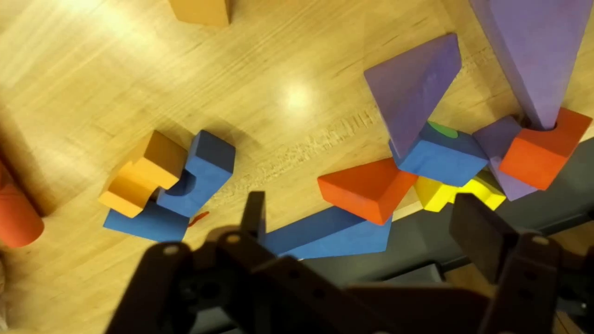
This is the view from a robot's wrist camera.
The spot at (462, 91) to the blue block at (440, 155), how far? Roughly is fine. 6 cm.
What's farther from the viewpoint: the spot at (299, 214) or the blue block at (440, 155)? The spot at (299, 214).
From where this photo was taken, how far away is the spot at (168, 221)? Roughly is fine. 35 cm.
